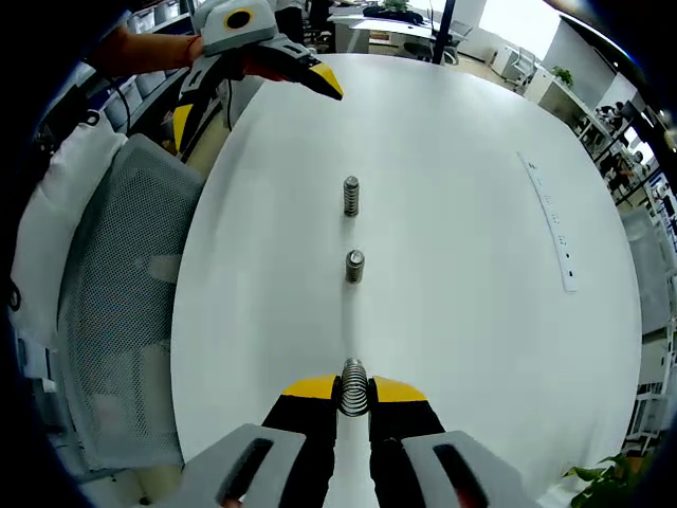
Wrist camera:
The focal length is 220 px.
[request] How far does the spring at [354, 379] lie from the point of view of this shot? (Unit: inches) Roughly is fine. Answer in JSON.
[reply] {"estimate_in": 4}
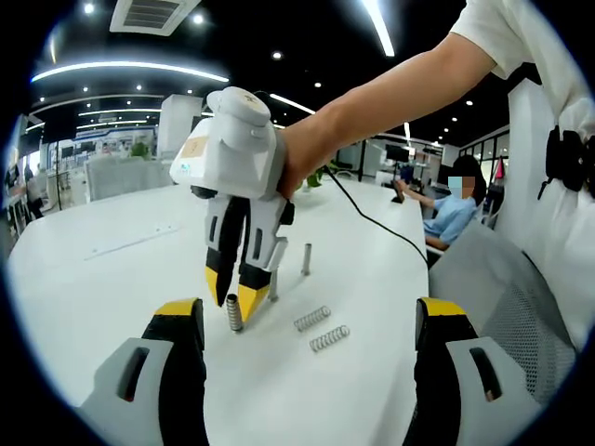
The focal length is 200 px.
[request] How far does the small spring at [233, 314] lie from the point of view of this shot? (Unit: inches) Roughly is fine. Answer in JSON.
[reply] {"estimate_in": 8}
